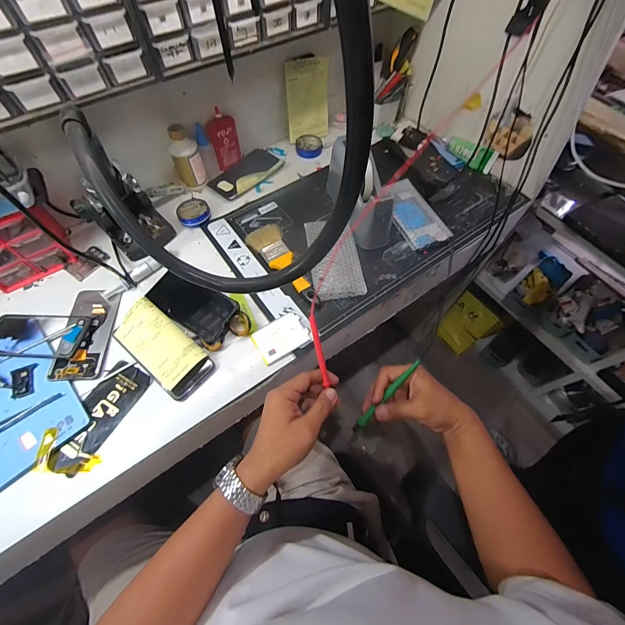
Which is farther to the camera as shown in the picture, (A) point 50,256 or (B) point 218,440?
(B) point 218,440

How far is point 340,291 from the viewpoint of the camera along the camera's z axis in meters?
0.526

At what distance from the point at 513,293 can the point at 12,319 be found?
1277 mm

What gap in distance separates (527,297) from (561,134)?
59.7 cm

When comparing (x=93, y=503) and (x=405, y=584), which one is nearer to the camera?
(x=405, y=584)

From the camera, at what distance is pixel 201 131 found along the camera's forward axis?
60.5 cm

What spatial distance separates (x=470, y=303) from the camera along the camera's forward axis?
1259 mm

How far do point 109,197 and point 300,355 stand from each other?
1.047ft

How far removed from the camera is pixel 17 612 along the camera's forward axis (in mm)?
641

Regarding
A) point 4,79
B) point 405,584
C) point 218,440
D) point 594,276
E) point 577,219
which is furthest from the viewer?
point 594,276

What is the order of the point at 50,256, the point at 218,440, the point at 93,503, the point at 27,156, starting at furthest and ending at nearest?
the point at 218,440 → the point at 50,256 → the point at 27,156 → the point at 93,503

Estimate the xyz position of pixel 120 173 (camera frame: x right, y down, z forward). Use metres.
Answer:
(-0.308, -0.223, 0.496)

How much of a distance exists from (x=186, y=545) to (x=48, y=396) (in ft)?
0.985

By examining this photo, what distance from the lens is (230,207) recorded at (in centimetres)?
63.5

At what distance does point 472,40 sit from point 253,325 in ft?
2.268

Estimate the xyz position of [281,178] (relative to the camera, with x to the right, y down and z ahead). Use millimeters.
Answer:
(-67, -292, 676)

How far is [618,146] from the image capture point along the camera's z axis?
95.1 cm

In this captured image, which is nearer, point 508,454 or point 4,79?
point 4,79

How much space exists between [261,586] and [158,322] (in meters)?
0.366

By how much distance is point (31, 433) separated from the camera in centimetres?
42.6

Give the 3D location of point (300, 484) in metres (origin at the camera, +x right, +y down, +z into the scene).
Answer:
(-0.021, 0.305, 0.548)

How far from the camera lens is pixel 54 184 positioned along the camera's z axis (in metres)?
0.532

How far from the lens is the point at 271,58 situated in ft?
2.010
